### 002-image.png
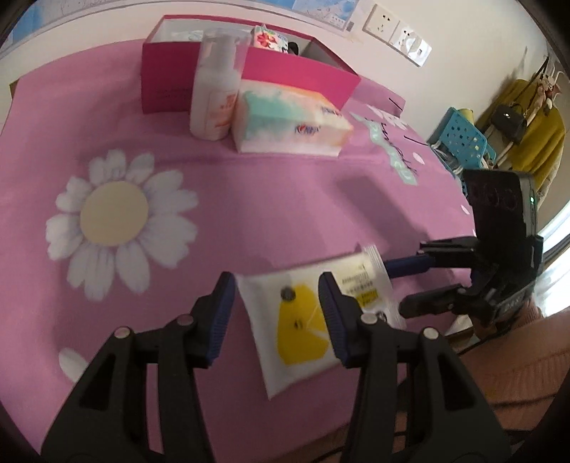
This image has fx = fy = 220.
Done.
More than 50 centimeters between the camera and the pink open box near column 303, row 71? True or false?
False.
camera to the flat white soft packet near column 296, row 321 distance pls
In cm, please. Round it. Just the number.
13
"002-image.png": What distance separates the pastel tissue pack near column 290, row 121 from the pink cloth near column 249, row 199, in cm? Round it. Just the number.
8
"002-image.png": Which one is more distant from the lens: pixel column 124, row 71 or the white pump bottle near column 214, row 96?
pixel column 124, row 71
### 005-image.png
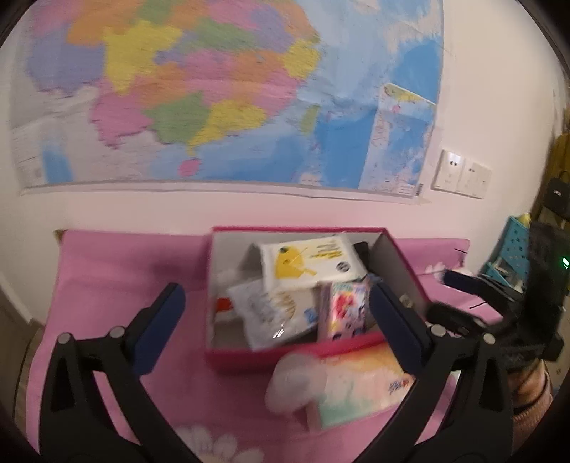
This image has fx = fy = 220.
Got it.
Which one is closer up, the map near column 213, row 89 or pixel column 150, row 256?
map near column 213, row 89
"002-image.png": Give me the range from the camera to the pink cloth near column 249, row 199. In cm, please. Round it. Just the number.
18
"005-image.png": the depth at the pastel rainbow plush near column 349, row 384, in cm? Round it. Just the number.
17
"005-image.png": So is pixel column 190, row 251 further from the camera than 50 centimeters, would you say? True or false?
False.
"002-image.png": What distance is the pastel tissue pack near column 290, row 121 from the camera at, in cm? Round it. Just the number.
19
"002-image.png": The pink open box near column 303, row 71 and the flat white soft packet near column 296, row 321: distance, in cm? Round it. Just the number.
26
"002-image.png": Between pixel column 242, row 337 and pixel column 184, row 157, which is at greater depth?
pixel column 184, row 157
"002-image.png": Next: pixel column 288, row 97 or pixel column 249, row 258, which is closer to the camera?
pixel column 249, row 258
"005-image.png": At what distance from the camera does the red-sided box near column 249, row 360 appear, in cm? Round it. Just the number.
19
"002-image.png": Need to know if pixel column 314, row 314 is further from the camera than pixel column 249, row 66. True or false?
False.
